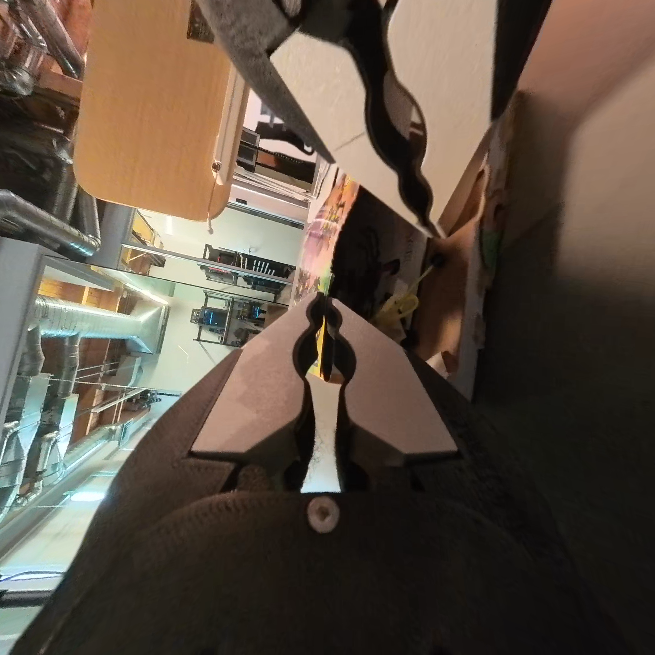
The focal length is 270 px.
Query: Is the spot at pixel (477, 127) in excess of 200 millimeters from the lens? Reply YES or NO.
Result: NO.
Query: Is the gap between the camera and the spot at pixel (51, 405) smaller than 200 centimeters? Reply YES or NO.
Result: NO.
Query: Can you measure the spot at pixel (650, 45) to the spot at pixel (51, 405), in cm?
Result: 492.7 centimeters.
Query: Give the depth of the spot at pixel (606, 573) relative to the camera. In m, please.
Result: 0.065 meters.
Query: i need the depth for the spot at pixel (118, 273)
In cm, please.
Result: 348.4 centimeters.
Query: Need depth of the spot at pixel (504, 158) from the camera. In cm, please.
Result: 11.6 centimeters.
